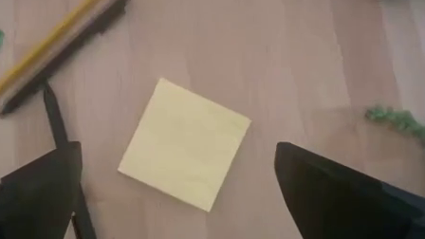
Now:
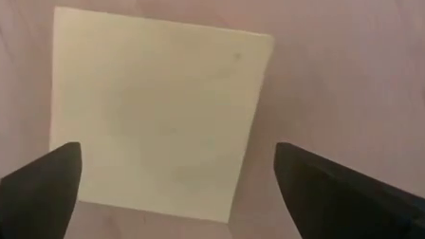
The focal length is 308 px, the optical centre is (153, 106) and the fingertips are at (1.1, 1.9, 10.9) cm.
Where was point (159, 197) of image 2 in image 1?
[177, 186]
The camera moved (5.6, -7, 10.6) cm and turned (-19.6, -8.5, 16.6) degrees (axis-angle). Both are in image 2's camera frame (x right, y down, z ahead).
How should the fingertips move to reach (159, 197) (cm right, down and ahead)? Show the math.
Match in image 1: (177, 186)
Lens distortion: small
Without the rotation = (177, 186) rotated by (19.6, 8.5, -16.6) degrees = (229, 64)
Disparity in y = 64 − 197 = -133 px
Pixels from centre = 64 − 106 = -42 px
Depth = (focal length × move down − pixels from centre × move ahead) / disparity = (308 × (-7) − (-42) × 10.6) / (-133) = (-2156 − (-445.2)) / (-133) = -1710.8 / (-133) = 12.9 cm
Right of the camera = (x − centre x) × depth / focal length = (159 − 153) × 12.9 / 308 = 0.3 cm
Down from the camera = (y − centre y) × depth / focal length = (197 − 106) × 12.9 / 308 = 3.8 cm
Offset = (right, down, depth) − fingertips = (0.3, 3.8, 12.9) − (1.1, 1.9, 10.9) = (-0.8, 1.9, 2.0) cm
Between the fingers? no
